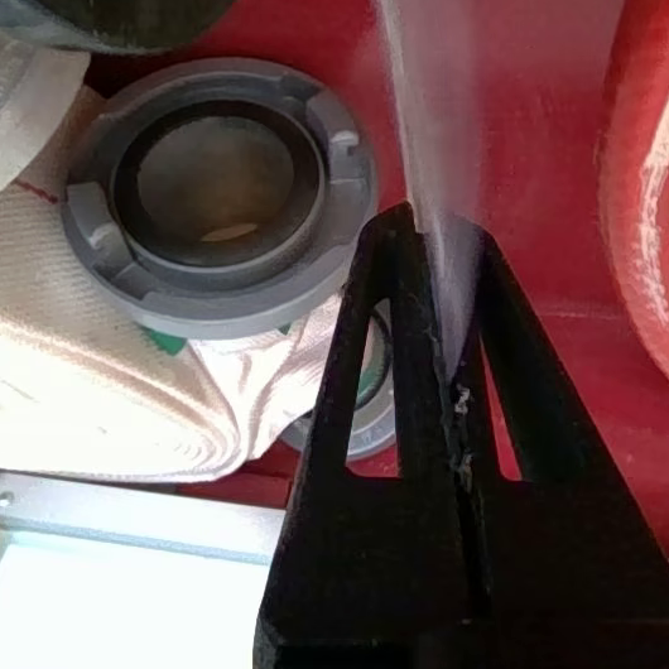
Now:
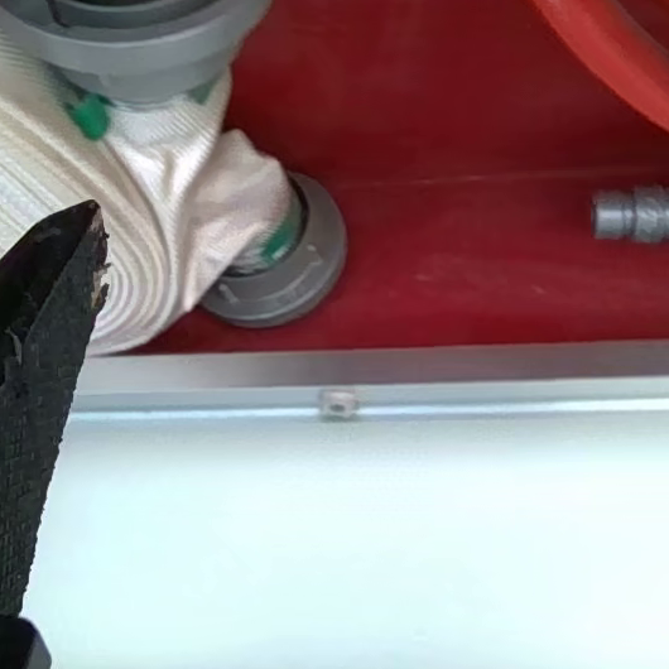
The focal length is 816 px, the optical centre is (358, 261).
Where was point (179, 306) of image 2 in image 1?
[247, 456]
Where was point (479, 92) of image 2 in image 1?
[590, 253]
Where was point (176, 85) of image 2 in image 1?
[258, 326]
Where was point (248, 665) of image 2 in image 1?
out of view
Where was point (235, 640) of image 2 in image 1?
out of view
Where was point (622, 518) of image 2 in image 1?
out of view
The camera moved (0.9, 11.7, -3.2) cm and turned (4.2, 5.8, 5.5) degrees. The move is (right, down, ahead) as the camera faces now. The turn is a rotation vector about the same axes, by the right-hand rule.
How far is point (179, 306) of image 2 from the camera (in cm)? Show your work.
In image 1: (247, 456)
Lens distortion: small
With the camera's turn undone = (247, 456) rotated by (-4.2, -5.8, -5.5) degrees = (181, 539)
Parallax in y = 539 − 306 = 233 px
Pixels from centre = 539 − 261 = 278 px
Depth = (focal length × move down − pixels from centre × move ahead) ÷ parallax = (816 × 11.7 − 278 × (-3.2)) ÷ 233 = (9547.2 − (-889.6)) ÷ 233 = 10436.8 ÷ 233 = 44.8 cm
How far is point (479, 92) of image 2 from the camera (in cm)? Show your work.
In image 1: (590, 253)
Lens distortion: small
With the camera's turn undone = (590, 253) rotated by (-4.2, -5.8, -5.5) degrees = (504, 295)
Parallax in y = 295 − 92 = 203 px
Pixels from centre = 295 − 261 = 34 px
Depth = (focal length × move down − pixels from centre × move ahead) ÷ parallax = (816 × 11.7 − 34 × (-3.2)) ÷ 203 = (9547.2 − (-108.8)) ÷ 203 = 9656 ÷ 203 = 47.6 cm
